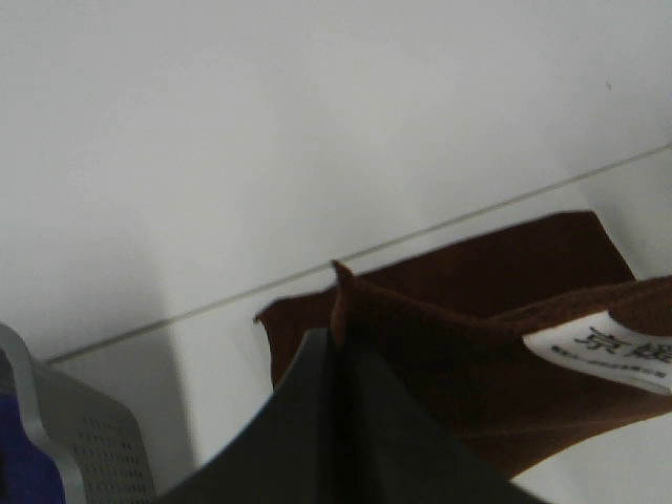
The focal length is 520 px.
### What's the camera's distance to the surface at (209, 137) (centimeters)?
Around 57.3 centimeters

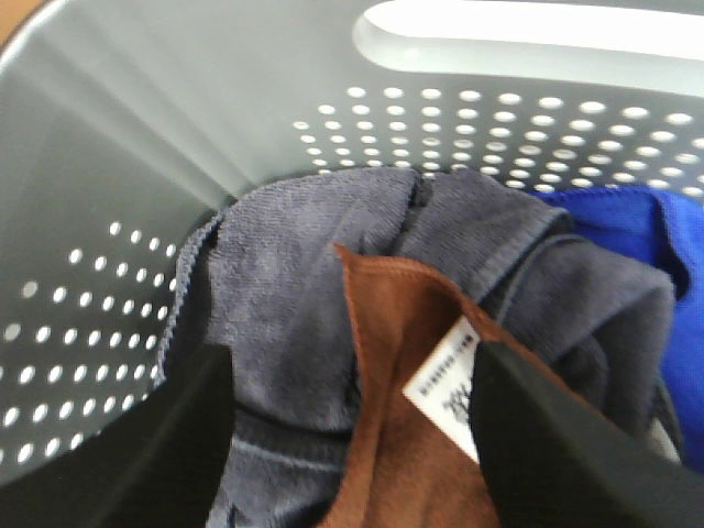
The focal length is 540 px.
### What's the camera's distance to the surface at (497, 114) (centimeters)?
Around 15.2 centimeters

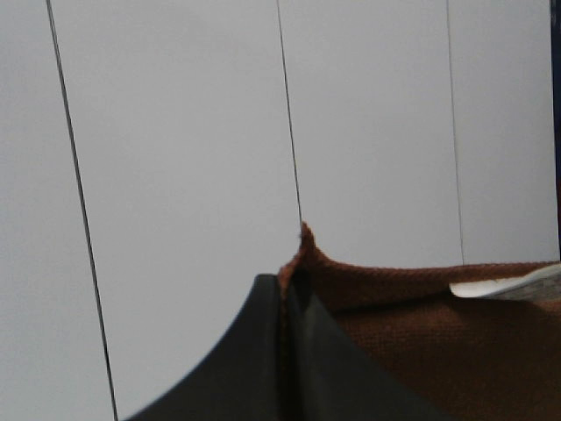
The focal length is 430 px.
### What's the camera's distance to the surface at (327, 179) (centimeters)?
Around 89.4 centimeters

